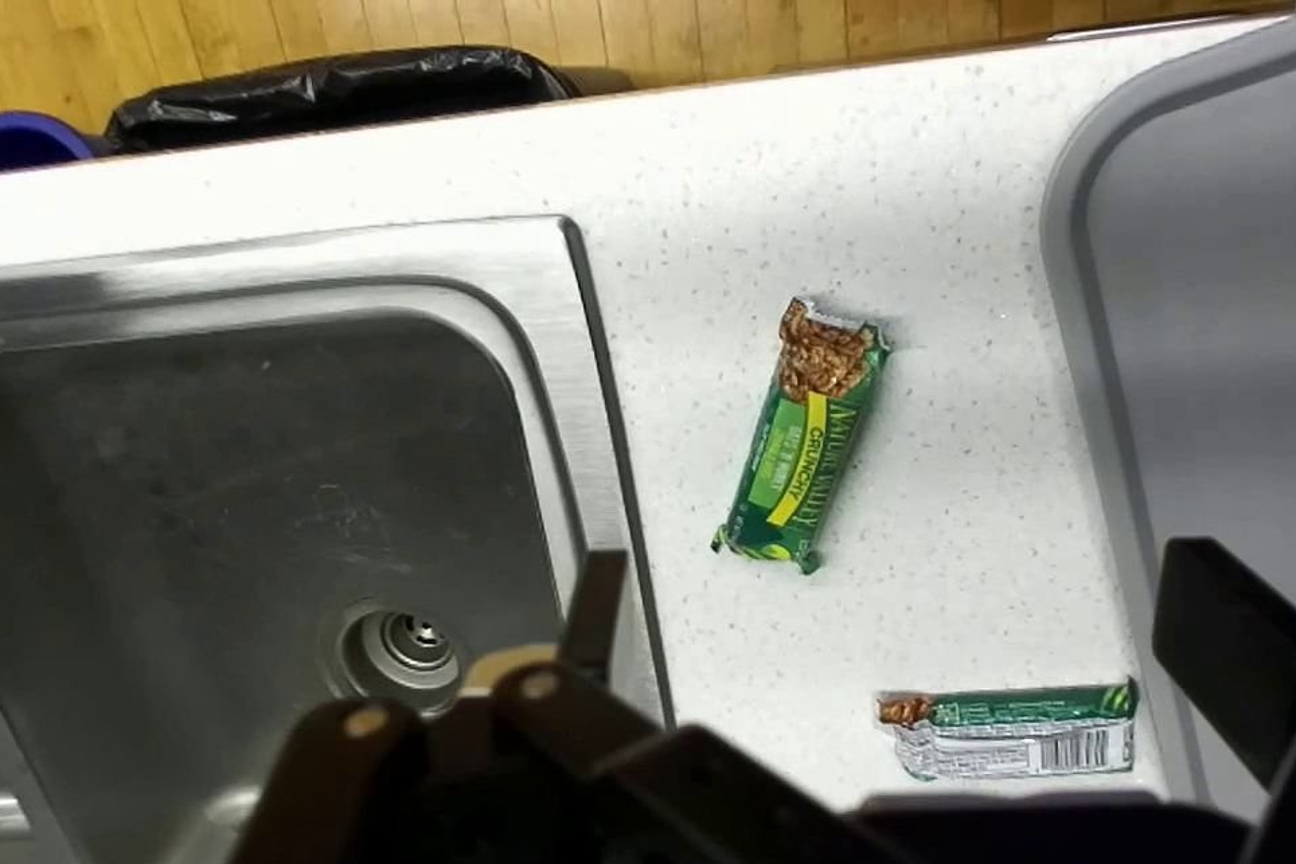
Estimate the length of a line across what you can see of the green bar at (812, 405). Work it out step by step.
True size ≈ 11.9 cm
Edges: (761, 560), (841, 319)
Size in the image = √((841 − 761)² + (560 − 319)²) = 254 px
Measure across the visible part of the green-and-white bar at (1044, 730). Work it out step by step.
True size ≈ 11.6 cm
Edges: (894, 739), (1133, 725)
Size in the image = √((1133 − 894)² + (739 − 725)²) = 239 px
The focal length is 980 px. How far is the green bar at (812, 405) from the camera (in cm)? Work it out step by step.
Depth = focal length × true size / size in the image = 980 × 11.9 / 254 = 45.9 cm
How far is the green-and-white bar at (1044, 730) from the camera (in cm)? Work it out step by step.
Depth = focal length × true size / size in the image = 980 × 11.6 / 239 = 47.6 cm
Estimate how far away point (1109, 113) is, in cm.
36.4
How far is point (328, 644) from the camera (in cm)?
69.6
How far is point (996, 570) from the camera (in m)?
0.470
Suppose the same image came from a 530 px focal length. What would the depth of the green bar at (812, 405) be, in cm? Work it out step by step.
Depth = focal length × true size / size in the image = 530 × 11.9 / 254 = 24.8 cm
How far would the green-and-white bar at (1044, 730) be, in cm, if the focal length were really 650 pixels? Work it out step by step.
Depth = focal length × true size / size in the image = 650 × 11.6 / 239 = 31.5 cm
